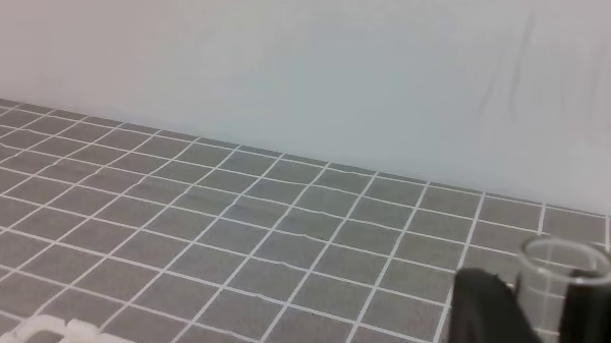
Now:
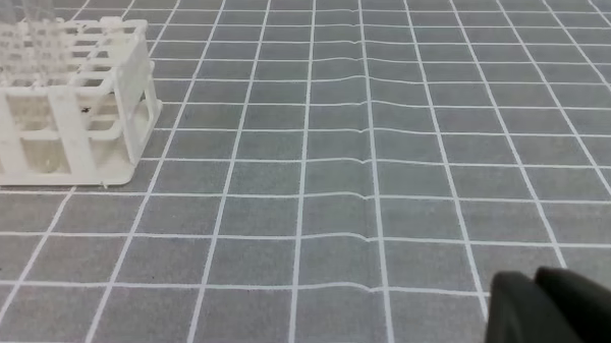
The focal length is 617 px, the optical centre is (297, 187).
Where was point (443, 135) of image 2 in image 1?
out of view
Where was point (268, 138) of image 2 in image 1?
out of view
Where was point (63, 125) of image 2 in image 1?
out of view
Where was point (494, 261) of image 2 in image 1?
out of view
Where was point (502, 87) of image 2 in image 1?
out of view
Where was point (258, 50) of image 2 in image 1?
out of view
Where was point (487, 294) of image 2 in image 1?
out of view
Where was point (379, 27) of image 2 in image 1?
out of view
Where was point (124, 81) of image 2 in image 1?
out of view
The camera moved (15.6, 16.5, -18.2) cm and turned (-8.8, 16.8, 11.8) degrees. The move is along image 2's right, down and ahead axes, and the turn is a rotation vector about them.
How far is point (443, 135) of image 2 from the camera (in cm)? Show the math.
In image 1: out of view, so can't triangulate
Depth by eye ≈ 43.4 cm
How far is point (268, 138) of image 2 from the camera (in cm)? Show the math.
In image 1: out of view, so can't triangulate
Depth by eye ≈ 43.4 cm
